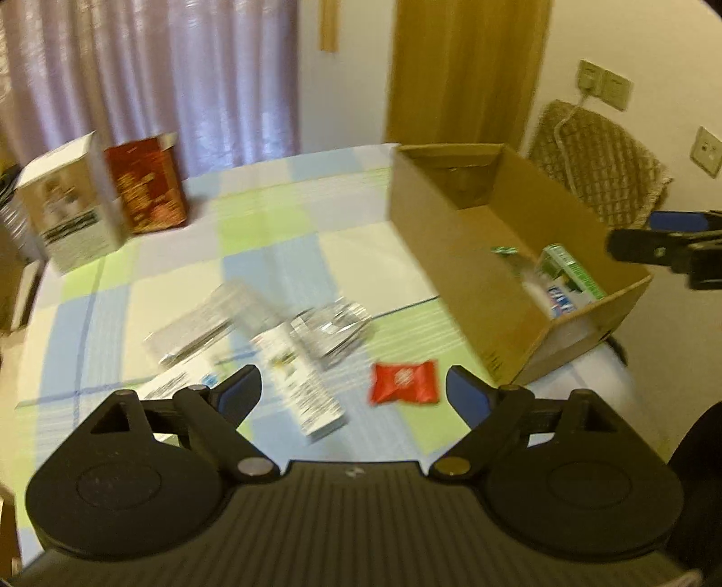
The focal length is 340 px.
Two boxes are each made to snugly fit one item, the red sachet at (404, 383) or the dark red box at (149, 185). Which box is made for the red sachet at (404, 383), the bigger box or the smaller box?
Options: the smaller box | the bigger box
the smaller box
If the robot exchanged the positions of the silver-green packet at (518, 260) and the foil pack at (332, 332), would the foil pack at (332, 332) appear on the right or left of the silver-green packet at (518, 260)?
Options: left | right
right
